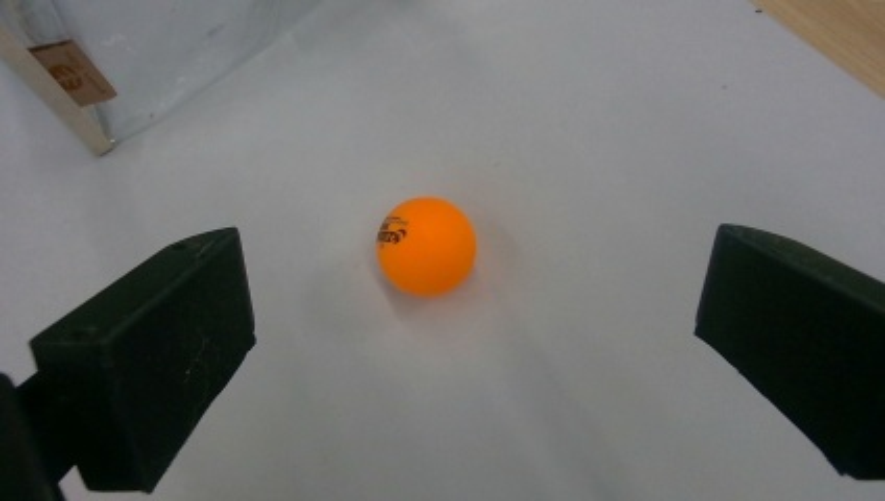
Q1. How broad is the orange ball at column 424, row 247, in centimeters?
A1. 3.8 centimeters

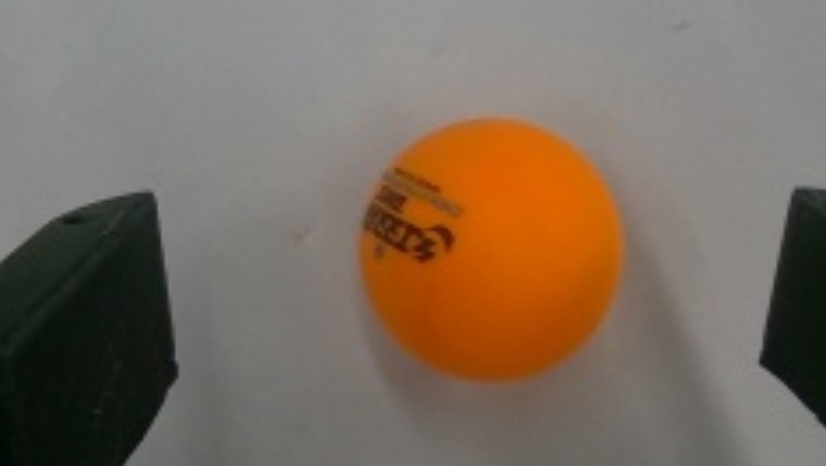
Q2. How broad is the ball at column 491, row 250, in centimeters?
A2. 3.7 centimeters

